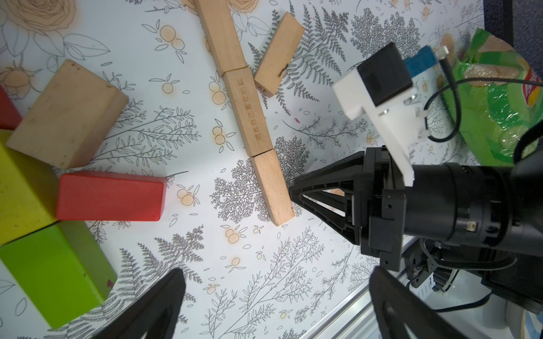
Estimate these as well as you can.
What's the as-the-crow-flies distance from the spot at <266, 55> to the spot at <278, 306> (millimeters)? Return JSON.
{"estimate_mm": 261}
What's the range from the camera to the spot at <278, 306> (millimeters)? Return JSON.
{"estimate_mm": 228}
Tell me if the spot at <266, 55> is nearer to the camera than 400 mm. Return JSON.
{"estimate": true}
